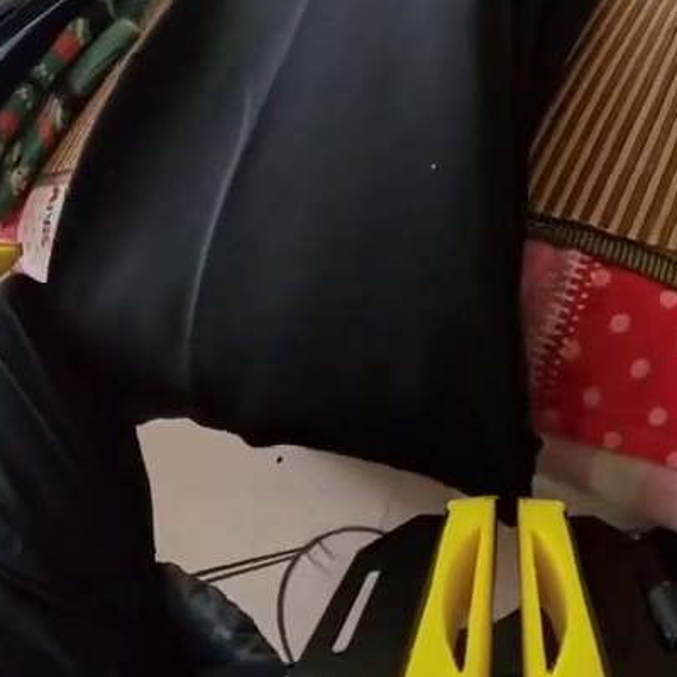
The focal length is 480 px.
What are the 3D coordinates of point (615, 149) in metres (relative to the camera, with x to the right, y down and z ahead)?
(0.116, -0.096, 0.196)

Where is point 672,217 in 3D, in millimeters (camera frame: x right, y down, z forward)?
(134, -63, 175)

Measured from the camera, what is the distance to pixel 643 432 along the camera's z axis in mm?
165

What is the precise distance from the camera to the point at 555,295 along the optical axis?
0.19 meters

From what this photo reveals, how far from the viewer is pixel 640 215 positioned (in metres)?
0.18

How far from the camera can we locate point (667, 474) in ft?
0.52

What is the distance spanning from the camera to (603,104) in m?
0.21

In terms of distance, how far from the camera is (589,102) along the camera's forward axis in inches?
8.27

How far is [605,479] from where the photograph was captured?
177 millimetres

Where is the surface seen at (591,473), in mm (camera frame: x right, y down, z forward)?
(108, 54, 180)

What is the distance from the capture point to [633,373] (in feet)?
0.56

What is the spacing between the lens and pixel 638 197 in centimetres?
18.4
